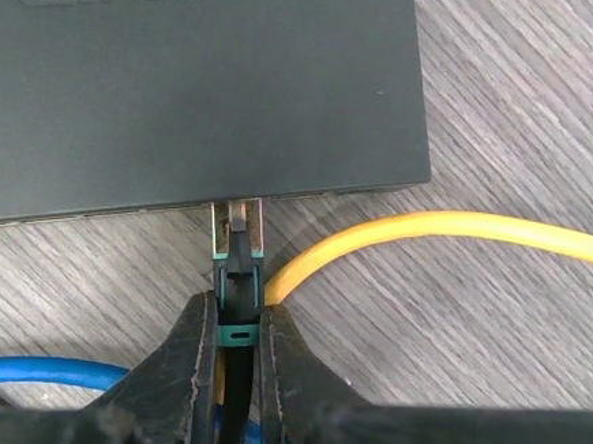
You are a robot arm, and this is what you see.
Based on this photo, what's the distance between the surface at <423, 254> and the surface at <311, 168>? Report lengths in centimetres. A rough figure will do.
Roughly 5 centimetres in a straight line.
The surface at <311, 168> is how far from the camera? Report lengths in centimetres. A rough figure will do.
Somewhere near 13 centimetres.
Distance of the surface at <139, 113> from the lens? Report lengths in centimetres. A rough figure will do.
The surface at <139, 113> sits about 13 centimetres away.
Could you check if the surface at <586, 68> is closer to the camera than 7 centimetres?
no
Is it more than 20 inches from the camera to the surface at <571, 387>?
no
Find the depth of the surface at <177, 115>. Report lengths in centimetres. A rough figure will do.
Maybe 13 centimetres.
